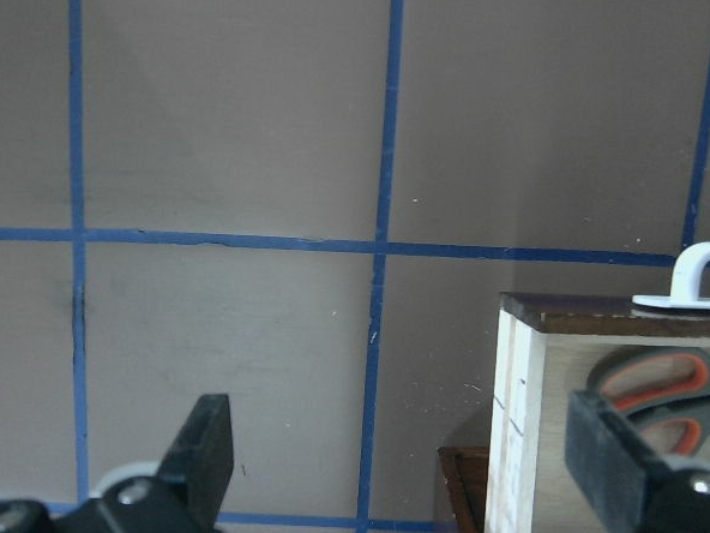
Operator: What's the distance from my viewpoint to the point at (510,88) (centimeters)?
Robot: 42.3 centimeters
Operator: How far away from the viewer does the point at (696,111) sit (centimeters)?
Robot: 42.3 centimeters
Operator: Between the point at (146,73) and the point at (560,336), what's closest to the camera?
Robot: The point at (560,336)
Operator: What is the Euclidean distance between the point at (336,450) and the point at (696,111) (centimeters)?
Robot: 39.0 centimeters
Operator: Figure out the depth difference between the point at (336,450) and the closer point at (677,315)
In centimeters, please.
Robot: 20.1 centimeters
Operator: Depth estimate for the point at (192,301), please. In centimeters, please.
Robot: 45.3 centimeters
